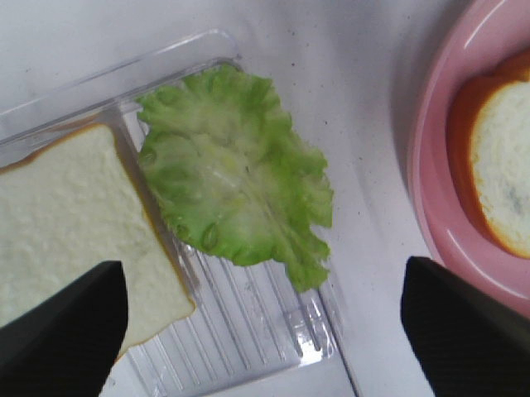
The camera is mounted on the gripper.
The lettuce located at (240,188): still ahead of the fingertips after they advance 4.4cm in the direction they face? (yes/no)
=> Yes
Check whether the end effector's approach axis comes within 2.2cm of the lettuce located at (240,188). (yes/no)
=> Yes
How far off is the bread slice located at (72,212) from the hand's fingertips?
=> About 10.1cm
